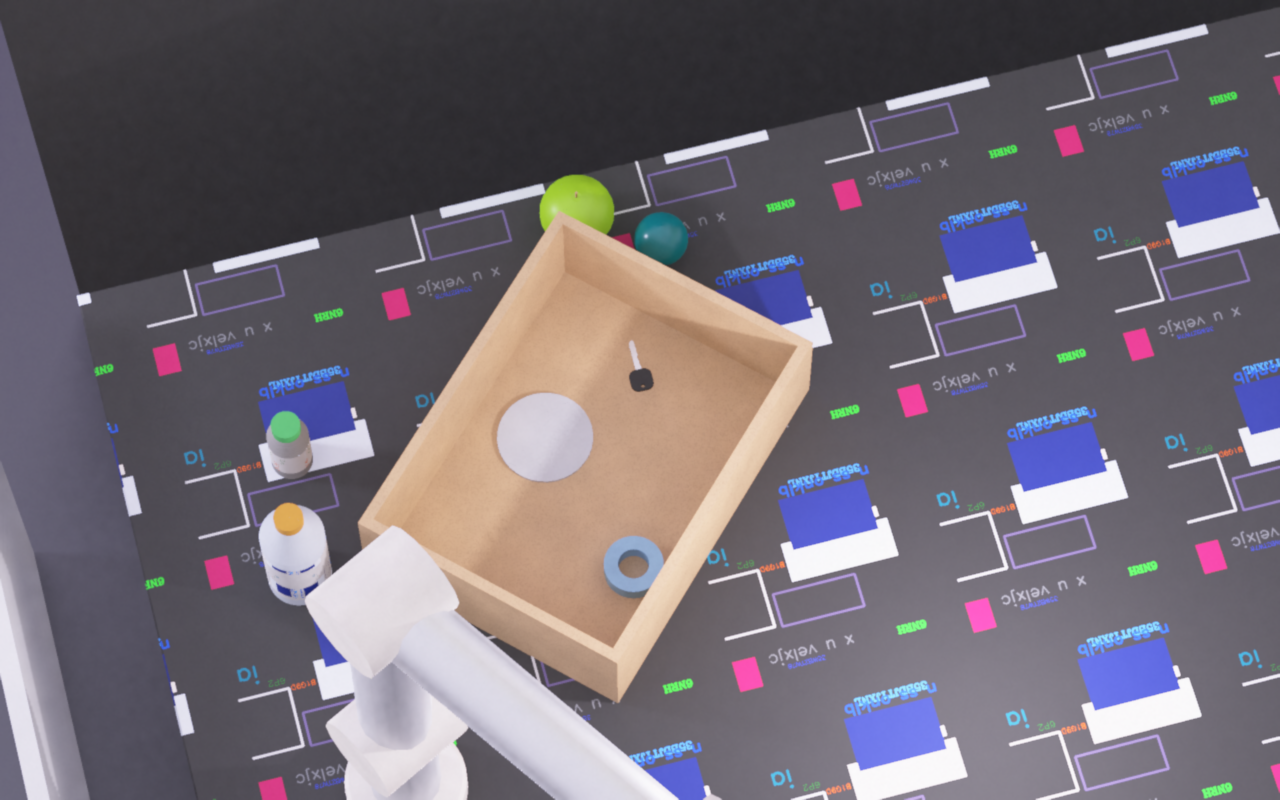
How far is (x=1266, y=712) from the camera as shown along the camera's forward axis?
439.4 centimetres

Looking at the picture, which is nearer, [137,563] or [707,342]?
[707,342]

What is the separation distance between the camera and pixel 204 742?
14.382 feet

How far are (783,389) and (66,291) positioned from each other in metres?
1.267

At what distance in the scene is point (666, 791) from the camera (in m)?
3.896

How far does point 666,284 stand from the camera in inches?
175.96

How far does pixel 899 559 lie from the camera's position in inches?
175.60

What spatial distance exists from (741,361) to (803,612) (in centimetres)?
28.3

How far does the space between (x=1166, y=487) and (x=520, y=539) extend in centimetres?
67.1

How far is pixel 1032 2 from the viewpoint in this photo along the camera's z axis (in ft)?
17.166

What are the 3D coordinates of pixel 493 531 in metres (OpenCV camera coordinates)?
(-0.151, 0.136, 4.470)

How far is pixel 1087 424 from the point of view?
451.9 centimetres

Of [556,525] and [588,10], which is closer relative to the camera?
[556,525]

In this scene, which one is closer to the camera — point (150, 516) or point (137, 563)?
point (150, 516)

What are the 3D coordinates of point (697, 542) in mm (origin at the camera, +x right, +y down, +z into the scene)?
(58, 144, 4373)

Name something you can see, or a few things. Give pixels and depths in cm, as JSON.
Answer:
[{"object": "key", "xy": [639, 373], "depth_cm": 453.6}]

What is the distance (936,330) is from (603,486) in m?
0.392

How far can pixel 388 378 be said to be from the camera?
4542mm
